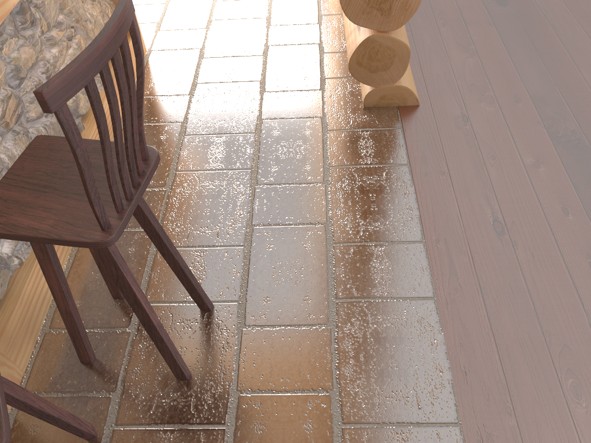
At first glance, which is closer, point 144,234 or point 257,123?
point 144,234

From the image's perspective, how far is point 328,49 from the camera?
345 centimetres

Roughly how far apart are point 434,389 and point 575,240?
3.28 feet

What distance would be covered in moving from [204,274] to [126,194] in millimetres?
947

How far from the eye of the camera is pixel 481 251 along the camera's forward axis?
2275 millimetres

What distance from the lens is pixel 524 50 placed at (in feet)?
10.9

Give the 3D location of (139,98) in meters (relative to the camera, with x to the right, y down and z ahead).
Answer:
(-0.41, -0.32, 1.35)

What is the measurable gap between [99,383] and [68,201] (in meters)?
0.88

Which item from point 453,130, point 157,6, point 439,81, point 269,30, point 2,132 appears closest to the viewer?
point 2,132

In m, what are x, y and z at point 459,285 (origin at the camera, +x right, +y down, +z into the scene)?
(0.69, 0.27, 2.16)

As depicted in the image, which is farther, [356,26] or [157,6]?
[157,6]

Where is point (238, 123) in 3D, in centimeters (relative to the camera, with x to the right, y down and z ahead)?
(-33, -57, 297)

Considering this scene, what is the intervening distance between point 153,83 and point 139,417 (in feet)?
7.14

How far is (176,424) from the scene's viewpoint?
1.84 metres

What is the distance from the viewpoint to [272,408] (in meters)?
1.86

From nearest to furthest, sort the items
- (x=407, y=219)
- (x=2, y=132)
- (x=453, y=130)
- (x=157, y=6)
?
(x=2, y=132) < (x=407, y=219) < (x=453, y=130) < (x=157, y=6)

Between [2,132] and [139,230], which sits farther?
[139,230]

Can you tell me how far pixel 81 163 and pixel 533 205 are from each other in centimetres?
208

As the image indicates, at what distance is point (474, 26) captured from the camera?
355 cm

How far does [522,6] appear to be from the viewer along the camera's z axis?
3702mm

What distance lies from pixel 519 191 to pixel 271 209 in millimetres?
1214

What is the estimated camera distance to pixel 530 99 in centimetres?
298

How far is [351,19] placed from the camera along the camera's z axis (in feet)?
8.55
